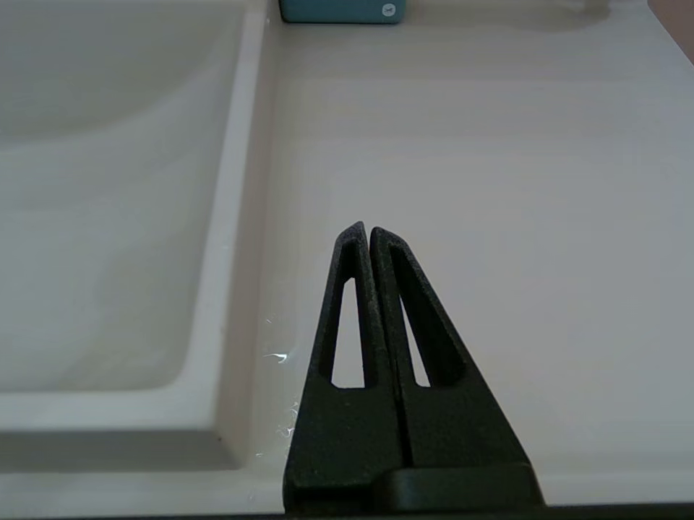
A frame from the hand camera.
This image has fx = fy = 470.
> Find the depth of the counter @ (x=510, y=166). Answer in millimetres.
The camera is 348 mm from the counter @ (x=510, y=166).
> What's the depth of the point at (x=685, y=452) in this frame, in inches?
9.4 in from the camera.
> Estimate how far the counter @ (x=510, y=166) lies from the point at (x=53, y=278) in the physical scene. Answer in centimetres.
Just about 34.7 cm.
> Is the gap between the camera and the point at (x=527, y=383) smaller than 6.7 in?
no
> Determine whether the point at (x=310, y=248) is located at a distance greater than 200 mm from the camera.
yes
